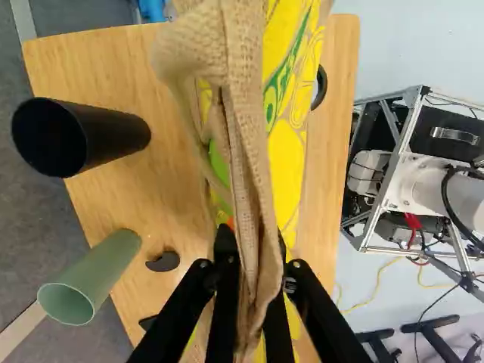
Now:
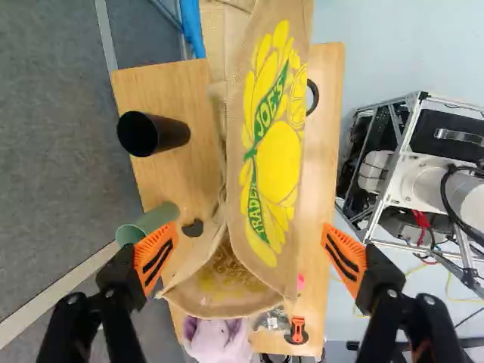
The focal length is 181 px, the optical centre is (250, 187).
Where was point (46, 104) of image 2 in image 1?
out of view
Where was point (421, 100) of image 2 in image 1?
[422, 96]
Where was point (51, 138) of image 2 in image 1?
out of view
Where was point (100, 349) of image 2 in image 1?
out of view
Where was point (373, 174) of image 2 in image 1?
[366, 175]
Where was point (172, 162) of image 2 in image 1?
[126, 175]
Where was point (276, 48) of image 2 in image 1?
out of view
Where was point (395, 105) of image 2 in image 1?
[388, 101]
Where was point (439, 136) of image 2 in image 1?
[434, 135]
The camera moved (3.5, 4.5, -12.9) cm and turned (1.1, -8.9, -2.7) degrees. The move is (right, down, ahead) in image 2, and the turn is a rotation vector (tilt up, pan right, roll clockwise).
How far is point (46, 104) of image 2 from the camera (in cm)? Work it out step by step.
Same point in image 1: out of view, so can't triangulate
Depth ≈ 37.5 cm
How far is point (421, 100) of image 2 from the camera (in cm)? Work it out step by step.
Same point in image 1: (422, 96)
Lens distortion: small
Without the rotation = (422, 96) rotated by (-1.1, 8.9, 2.7) degrees = (488, 94)
Disparity in x = 488 - 421 = 67 px
Pixels from centre = 488 - 250 = 238 px
Depth = (focal length * move right - pixels from centre * move ahead) / disparity = (181 * 3.5 - 238 * (-12.9)) / 67 = (633.5 - (-3070.2)) / 67 = 3703.7 / 67 = 55.3 cm
